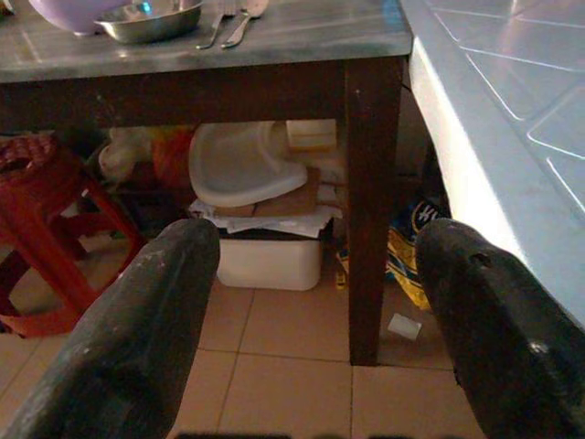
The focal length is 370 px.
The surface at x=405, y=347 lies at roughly 87.5 centimetres from the camera.
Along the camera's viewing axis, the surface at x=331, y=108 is 44.2 centimetres out.
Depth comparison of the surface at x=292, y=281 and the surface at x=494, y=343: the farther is the surface at x=292, y=281.
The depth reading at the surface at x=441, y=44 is 29.2 centimetres.
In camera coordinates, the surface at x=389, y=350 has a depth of 87.4 centimetres.
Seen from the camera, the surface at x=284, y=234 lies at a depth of 95.4 centimetres.
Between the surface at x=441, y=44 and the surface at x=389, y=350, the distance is 74.2 centimetres.
